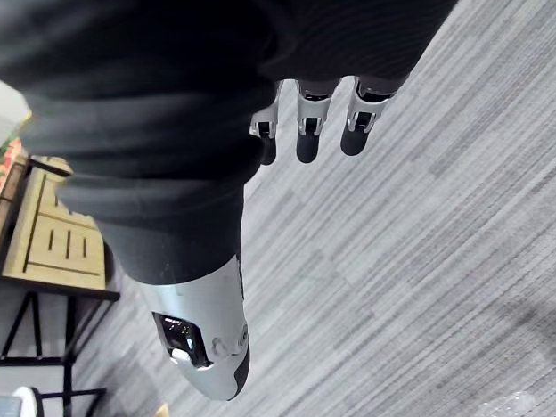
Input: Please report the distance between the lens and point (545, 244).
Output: Approximately 0.533 m.
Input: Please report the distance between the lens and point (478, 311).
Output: Approximately 0.558 m.
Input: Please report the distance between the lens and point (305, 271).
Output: Approximately 0.857 m.
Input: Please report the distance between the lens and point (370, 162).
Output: Approximately 0.853 m.
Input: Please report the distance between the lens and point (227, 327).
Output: Approximately 0.093 m.
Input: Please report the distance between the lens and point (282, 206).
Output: Approximately 1.034 m.
